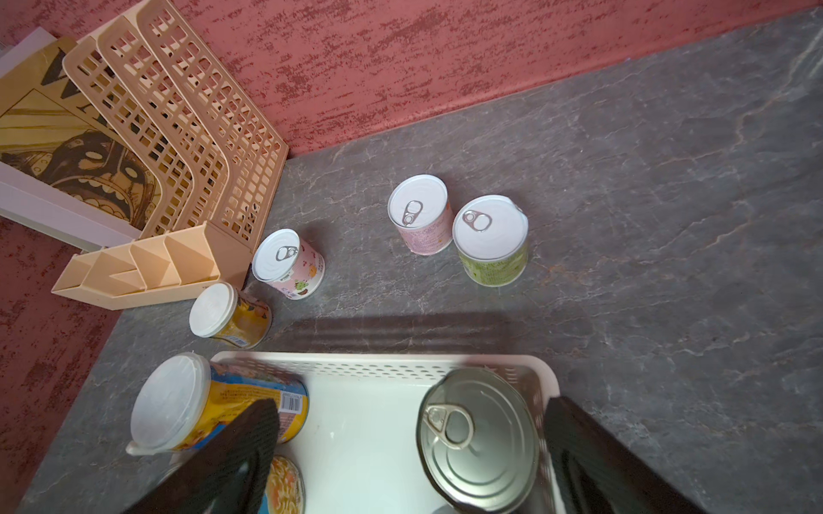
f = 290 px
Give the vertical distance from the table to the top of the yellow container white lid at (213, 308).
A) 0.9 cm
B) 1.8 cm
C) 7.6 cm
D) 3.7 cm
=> C) 7.6 cm
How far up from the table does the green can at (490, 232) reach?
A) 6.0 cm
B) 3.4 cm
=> A) 6.0 cm
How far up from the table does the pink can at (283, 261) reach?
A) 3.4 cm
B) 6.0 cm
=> B) 6.0 cm
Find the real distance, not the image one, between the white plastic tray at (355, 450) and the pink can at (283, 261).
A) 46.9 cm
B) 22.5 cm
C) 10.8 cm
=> B) 22.5 cm
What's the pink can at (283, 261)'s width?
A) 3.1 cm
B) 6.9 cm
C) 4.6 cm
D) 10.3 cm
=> B) 6.9 cm
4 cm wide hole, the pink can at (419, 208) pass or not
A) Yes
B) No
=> B) No
